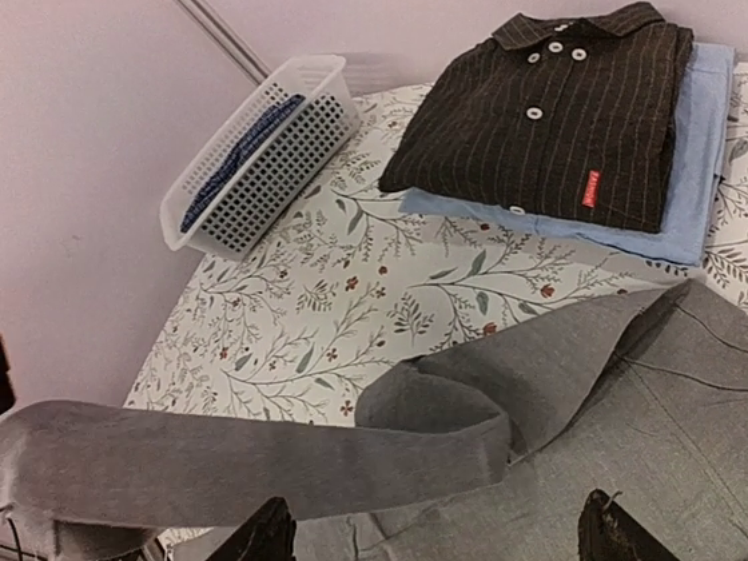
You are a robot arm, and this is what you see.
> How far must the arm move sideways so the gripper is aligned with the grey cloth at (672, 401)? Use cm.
Right: 15 cm.
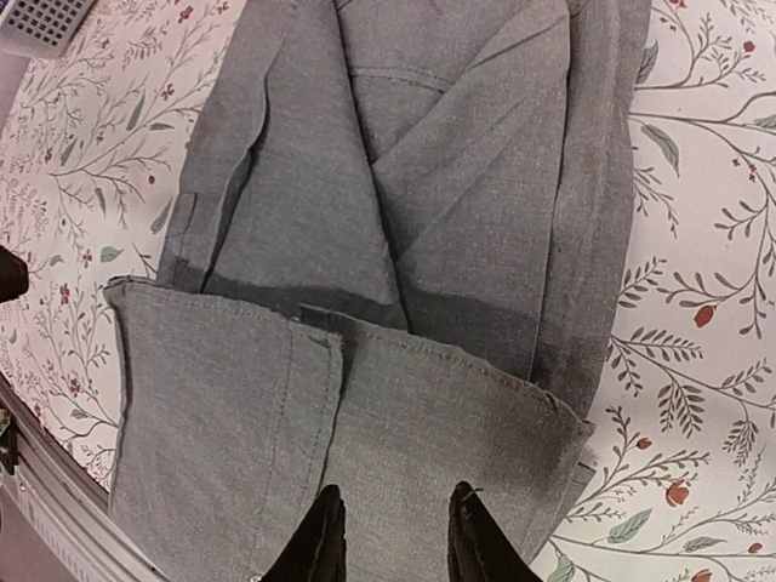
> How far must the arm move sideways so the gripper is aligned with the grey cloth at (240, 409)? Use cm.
Left: 7 cm.
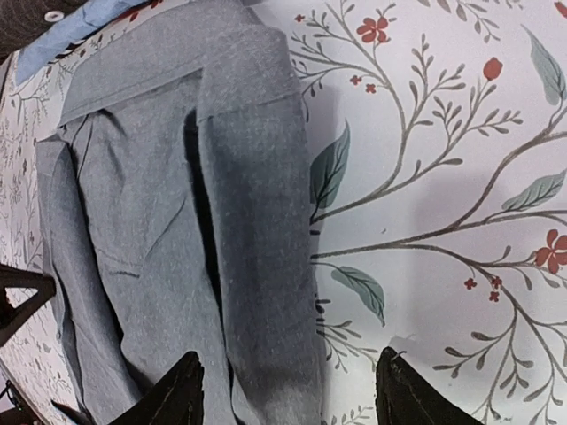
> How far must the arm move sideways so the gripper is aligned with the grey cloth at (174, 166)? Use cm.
Left: 5 cm.
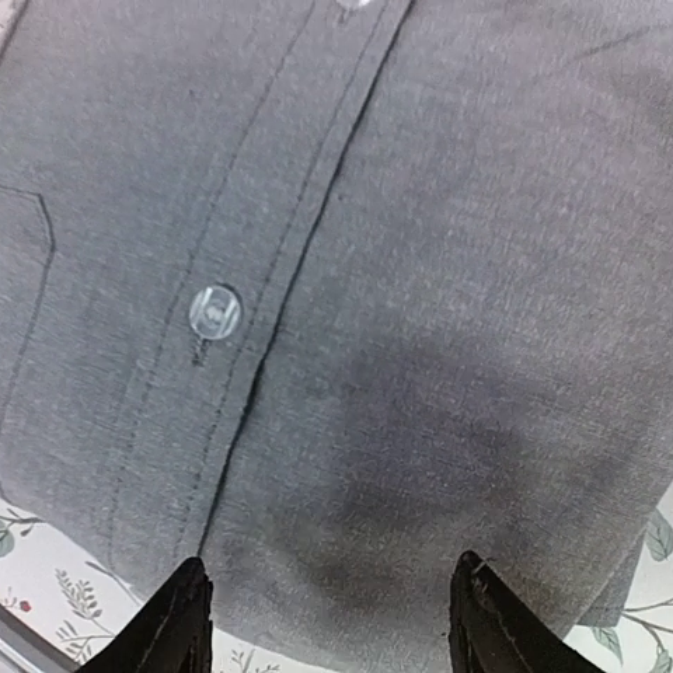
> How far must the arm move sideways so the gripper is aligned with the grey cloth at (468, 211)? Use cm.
Right: 3 cm.
